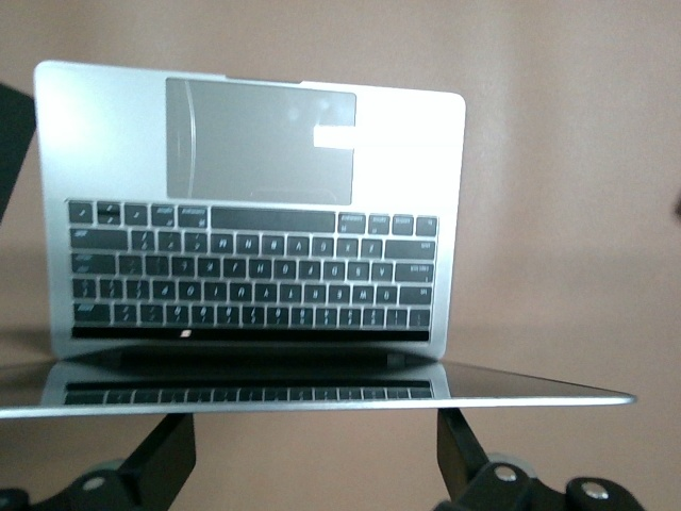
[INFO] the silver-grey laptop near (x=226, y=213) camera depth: 30 centimeters
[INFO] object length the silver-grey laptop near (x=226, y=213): 30 centimeters
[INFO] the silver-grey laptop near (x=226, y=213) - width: 20 centimeters
